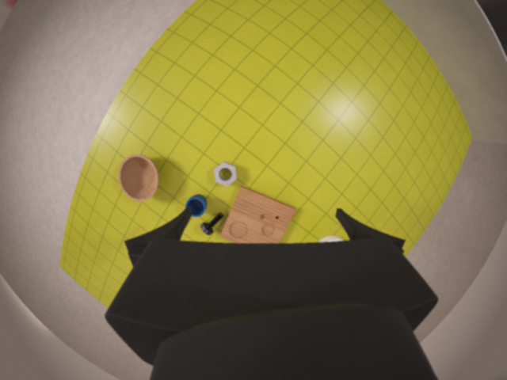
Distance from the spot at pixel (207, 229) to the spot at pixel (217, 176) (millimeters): 105
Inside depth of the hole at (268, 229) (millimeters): 4
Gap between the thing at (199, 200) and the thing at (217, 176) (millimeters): 40
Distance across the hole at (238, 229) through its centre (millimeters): 38
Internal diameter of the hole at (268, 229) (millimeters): 27
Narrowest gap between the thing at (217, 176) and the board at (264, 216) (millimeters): 17
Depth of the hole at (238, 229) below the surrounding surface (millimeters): 4
